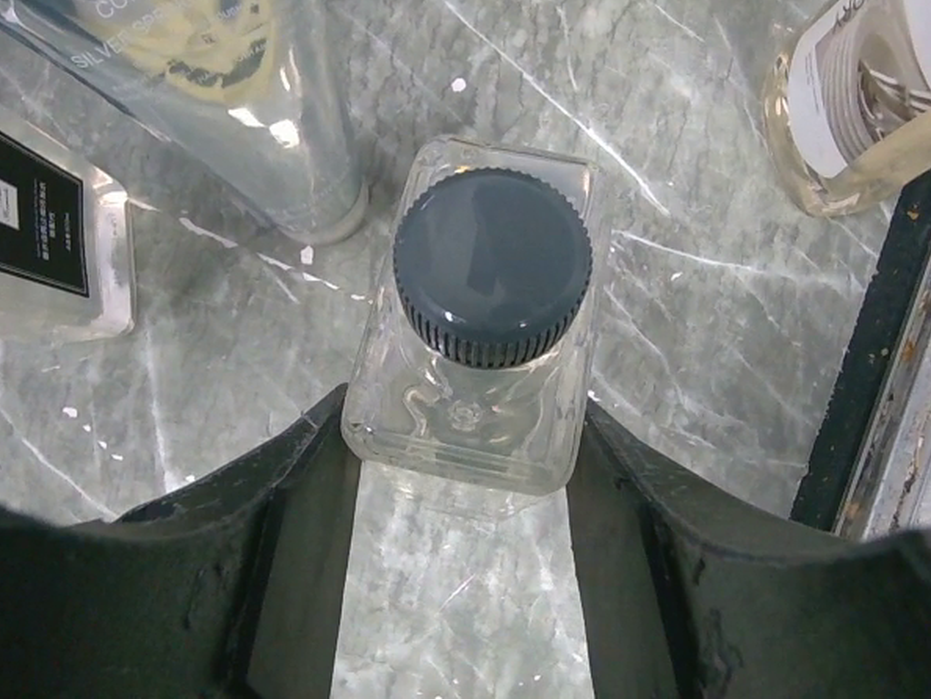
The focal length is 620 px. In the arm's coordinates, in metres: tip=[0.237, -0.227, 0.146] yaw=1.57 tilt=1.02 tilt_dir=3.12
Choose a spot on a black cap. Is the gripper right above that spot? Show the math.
Black cap: pixel (492, 248)
Going straight down, the gripper lands at: (477, 404)
Gap right in the picture ≈ 0.001 m
Gap up in the picture ≈ 0.025 m
Picture right, in the arm's axes = (cos(yaw), sin(yaw)) = (cos(1.57), sin(1.57)) = (0.001, 1.000)
Picture up, in the arm's axes = (-sin(yaw), cos(yaw)) = (-1.000, 0.001)
Move = gap right × picture right + gap up × picture up = 0.001 × (0.001, 1.000) + 0.025 × (-1.000, 0.001) = (-0.025, 0.001) m
New position = tip + move = (0.237, -0.227) + (-0.025, 0.001) = (0.212, -0.226) m
Length of the move = √((-0.025)² + 0.001²) = 0.025 m
Lined up (within 0.02 m)? 0.025 ≥ 0.02, so no
